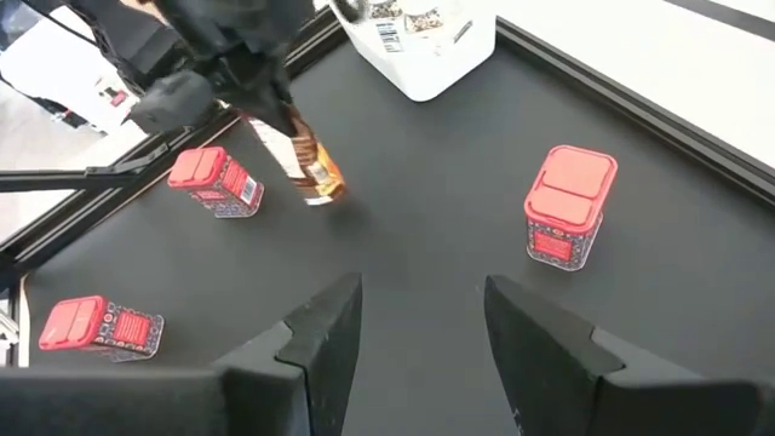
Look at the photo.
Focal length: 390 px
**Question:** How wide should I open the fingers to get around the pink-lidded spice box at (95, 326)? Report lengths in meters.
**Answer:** Maybe 0.054 meters.

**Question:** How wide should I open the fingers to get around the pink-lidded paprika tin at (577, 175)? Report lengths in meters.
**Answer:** Maybe 0.050 meters.

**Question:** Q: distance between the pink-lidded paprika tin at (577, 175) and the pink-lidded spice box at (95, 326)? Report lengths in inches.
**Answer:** Around 17.5 inches, point to point.

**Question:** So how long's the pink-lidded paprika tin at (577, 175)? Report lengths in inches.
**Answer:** I make the pink-lidded paprika tin at (577, 175) about 3.8 inches.

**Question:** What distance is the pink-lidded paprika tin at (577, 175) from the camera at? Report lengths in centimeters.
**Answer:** Looks like 27.8 centimeters.

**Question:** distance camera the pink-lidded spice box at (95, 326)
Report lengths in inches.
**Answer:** I'd say 14.6 inches.

